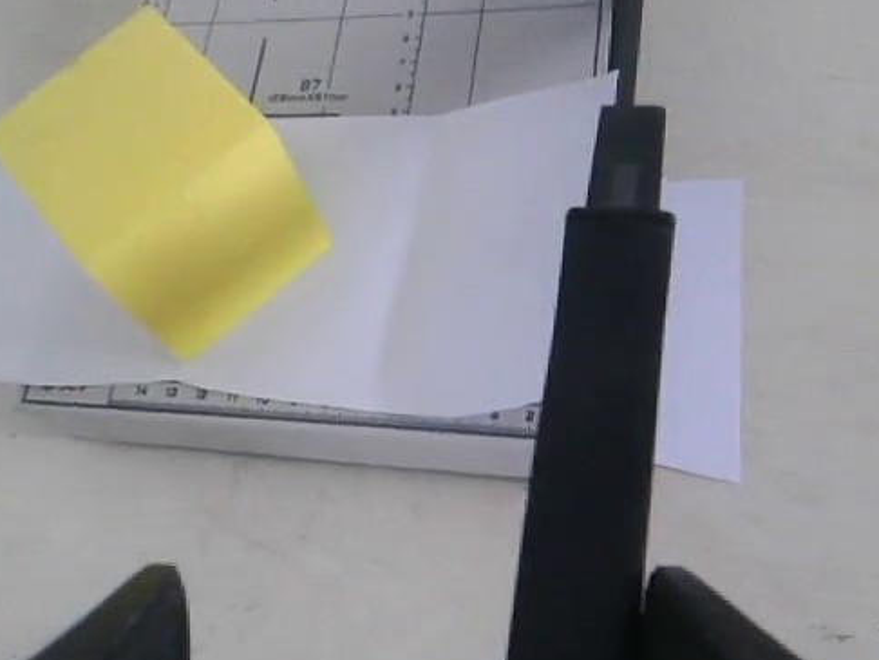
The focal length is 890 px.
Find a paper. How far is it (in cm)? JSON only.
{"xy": [161, 178], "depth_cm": 22.9}
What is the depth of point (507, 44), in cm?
29.9
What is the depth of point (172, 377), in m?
0.28
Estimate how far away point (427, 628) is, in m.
0.27
